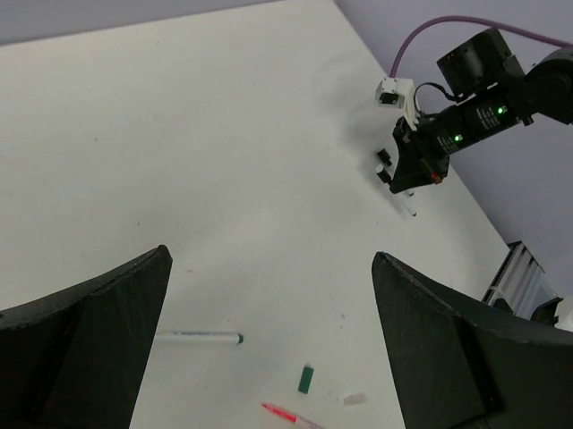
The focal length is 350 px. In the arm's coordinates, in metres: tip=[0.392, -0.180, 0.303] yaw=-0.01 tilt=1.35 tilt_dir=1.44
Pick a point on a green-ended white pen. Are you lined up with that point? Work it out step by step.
Green-ended white pen: pixel (174, 335)
Where the gripper would land if it went straight down: (161, 331)
Gap right in the picture ≈ 0.014 m
Gap up in the picture ≈ -0.004 m
Picture right, in the arm's axes = (cos(yaw), sin(yaw)) = (cos(-0.01), sin(-0.01)) = (1.000, -0.010)
Picture up, in the arm's axes = (-sin(yaw), cos(yaw)) = (0.010, 1.000)
Move = gap right × picture right + gap up × picture up = 0.014 × (1.000, -0.010) + (-0.004) × (0.010, 1.000) = (0.014, -0.004) m
Goal = tip + move = (0.392, -0.180) + (0.014, -0.004) = (0.406, -0.184) m
Length of the move = √(0.014² + (-0.004)²) = 0.015 m
Lined up (within 0.02 m)? 0.015 < 0.02, so yes
